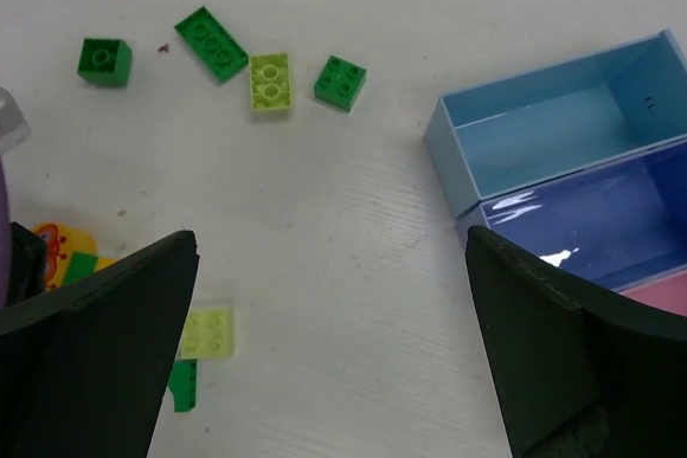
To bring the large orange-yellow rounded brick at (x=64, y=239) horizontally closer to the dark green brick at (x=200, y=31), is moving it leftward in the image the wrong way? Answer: Yes.
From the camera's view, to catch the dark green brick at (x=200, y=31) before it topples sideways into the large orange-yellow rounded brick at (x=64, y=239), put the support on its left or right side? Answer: Left.
